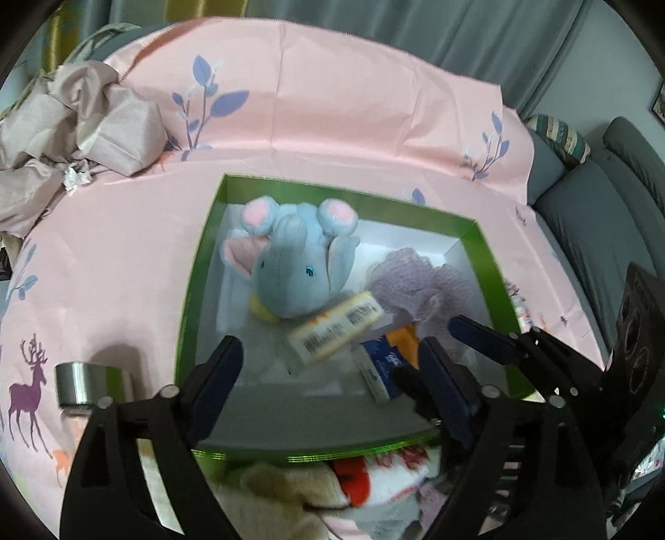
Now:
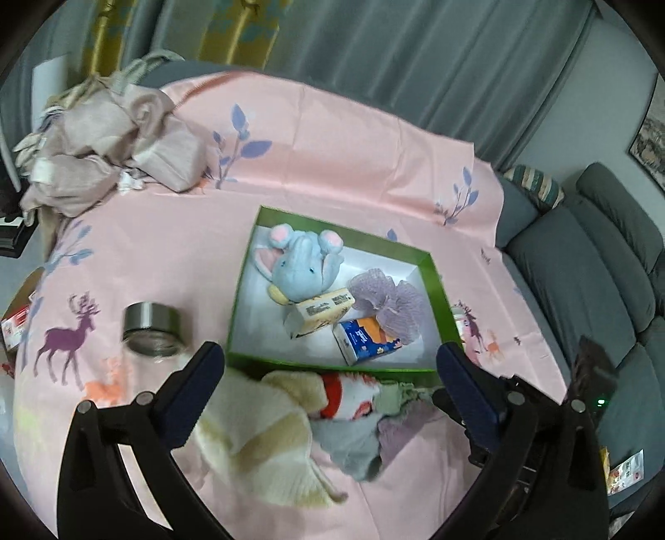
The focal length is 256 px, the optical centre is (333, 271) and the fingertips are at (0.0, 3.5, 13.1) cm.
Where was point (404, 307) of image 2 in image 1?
[452, 306]
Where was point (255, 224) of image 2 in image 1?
[219, 204]
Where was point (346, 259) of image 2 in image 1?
[364, 238]
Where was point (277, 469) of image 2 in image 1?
out of view
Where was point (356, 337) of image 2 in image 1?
[387, 365]
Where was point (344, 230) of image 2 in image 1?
[357, 196]
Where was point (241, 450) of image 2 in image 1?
out of view
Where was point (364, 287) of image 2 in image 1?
[395, 283]
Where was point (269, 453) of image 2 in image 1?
out of view
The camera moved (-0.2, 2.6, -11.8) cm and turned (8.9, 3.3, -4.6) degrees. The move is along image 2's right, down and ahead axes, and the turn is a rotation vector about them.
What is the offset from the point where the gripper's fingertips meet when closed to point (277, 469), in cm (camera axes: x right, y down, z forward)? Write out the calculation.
Same point in image 1: out of view, so can't triangulate
Estimated depth ≈ 16.2 cm
Right of the camera ≈ -4.7 cm
Down from the camera ≈ 16.6 cm
From the fingertips = (right, down, depth) - fingertips = (-4.7, 16.6, 16.2) - (0.0, 3.5, 13.1) = (-4.7, 13.1, 3.1) cm
Between the fingers? no
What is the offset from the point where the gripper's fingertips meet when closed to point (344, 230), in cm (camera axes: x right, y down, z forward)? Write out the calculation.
Same point in image 1: (357, 196)
Lens distortion: small
With the camera's turn undone = (357, 196) rotated by (-8.9, -3.3, 4.6) degrees = (346, 239)
Shift in y = 239 - 230 = 9 px, too small to triangulate
Estimated depth ≈ 34.7 cm
Right of the camera = (x - centre x) * depth / focal length = (344 - 333) * 34.7 / 256 = 1.5 cm
Down from the camera = (y - centre y) * depth / focal length = (230 - 271) * 34.7 / 256 = -5.6 cm
From the fingertips = (right, down, depth) - fingertips = (1.5, -5.6, 34.7) - (0.0, 3.5, 13.1) = (1.5, -9.1, 21.6) cm
Between the fingers? no
